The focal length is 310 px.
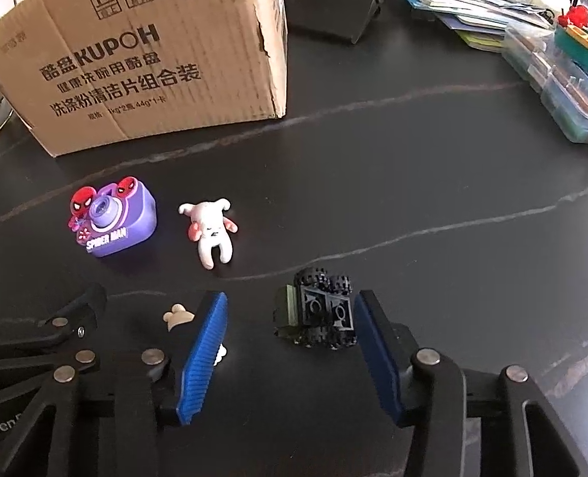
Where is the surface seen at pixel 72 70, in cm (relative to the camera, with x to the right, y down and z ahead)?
(-15.3, -11.2, 15.1)

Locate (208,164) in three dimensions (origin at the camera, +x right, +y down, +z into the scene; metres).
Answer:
(-0.057, -0.049, 0.200)

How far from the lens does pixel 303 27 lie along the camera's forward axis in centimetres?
27.2

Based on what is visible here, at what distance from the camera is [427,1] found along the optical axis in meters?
0.246

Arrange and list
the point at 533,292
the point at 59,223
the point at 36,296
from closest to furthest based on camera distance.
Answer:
the point at 533,292 < the point at 36,296 < the point at 59,223

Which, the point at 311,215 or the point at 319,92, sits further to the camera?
the point at 319,92

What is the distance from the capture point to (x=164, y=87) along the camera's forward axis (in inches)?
6.97

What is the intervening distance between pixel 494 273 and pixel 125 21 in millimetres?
250

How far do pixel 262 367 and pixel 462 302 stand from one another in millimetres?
102

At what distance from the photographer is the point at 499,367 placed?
0.119 m

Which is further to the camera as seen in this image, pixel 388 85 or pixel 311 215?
pixel 388 85

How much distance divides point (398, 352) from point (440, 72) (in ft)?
0.816

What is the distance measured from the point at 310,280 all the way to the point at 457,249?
8.5cm

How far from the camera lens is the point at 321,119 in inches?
8.21

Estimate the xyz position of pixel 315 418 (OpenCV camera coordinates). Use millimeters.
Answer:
(10, 81, 123)

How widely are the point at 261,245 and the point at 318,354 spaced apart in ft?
0.214

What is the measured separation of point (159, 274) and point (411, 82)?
23.5cm

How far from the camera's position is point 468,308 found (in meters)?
0.136

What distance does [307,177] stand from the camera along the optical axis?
18.6cm

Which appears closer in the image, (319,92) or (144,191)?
(144,191)

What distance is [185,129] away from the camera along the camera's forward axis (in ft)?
0.712

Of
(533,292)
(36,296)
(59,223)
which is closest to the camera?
(533,292)

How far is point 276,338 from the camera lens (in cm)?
14.3
